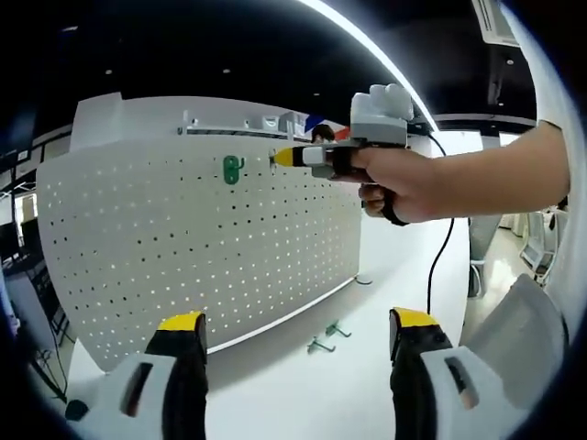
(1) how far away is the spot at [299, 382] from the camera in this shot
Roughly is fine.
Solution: 23cm
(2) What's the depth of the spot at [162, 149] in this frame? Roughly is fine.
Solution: 21cm
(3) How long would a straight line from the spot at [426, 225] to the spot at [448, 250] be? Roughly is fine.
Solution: 56cm
